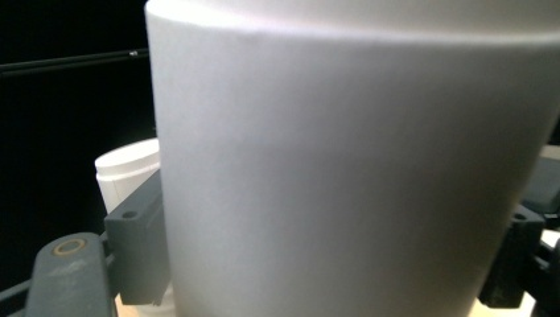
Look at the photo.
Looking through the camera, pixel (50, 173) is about 1061 millimetres away.
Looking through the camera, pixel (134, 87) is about 1284 millimetres away.
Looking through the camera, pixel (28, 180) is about 1012 millimetres away.
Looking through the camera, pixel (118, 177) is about 202 millimetres away.
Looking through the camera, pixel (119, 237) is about 65 millimetres away.
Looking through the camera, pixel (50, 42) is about 1038 millimetres away.
